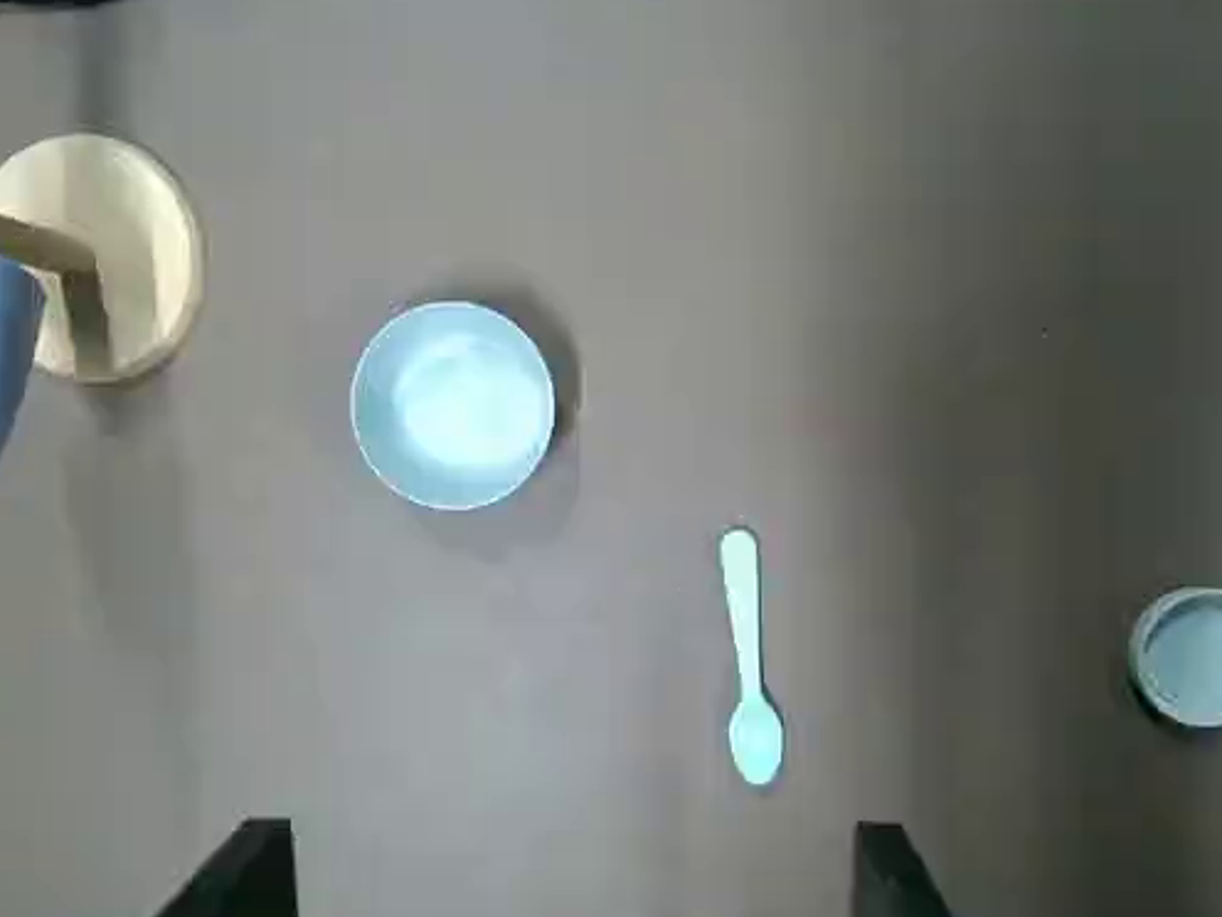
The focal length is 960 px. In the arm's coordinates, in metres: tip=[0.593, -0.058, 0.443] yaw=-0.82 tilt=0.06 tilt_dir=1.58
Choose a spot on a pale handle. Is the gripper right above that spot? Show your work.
Pale handle: at (737, 550)
Going straight down, the gripper lands at: (659, 546)
Gap right in the picture ≈ 0.048 m
Gap up in the picture ≈ -0.003 m
Picture right, in the arm's axes = (cos(yaw), sin(yaw)) = (cos(-0.82), sin(-0.82)) = (0.682, -0.731)
Picture up, in the arm's axes = (-sin(yaw), cos(yaw)) = (0.731, 0.682)
Move = gap right * picture right + gap up * picture up = 0.048 * (0.682, -0.731) + (-0.003) * (0.731, 0.682) = (0.031, -0.037) m
Goal = tip + move = (0.593, -0.058) + (0.031, -0.037) = (0.624, -0.095) m
Length of the move = sqrt(0.031^2 + (-0.037)^2) = 0.048 m
Lined up (within 0.02 m)? 0.048 >= 0.02, so no
